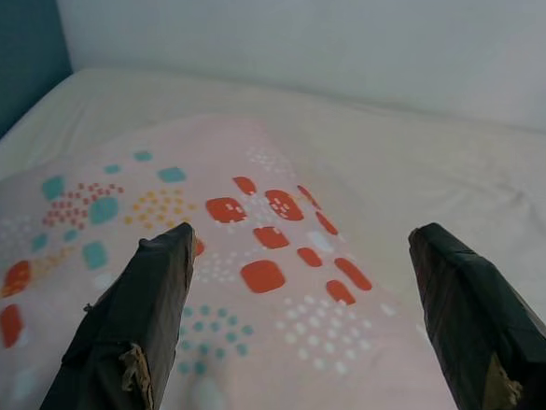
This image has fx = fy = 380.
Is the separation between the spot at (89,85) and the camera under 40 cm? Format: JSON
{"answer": false}
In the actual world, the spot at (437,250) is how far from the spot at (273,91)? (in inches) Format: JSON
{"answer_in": 31.2}
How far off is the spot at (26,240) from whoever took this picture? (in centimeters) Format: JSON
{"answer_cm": 32.8}
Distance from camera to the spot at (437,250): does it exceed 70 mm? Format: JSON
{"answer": true}
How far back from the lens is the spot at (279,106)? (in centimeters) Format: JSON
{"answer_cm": 79.5}
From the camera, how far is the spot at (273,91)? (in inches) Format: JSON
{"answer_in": 32.9}
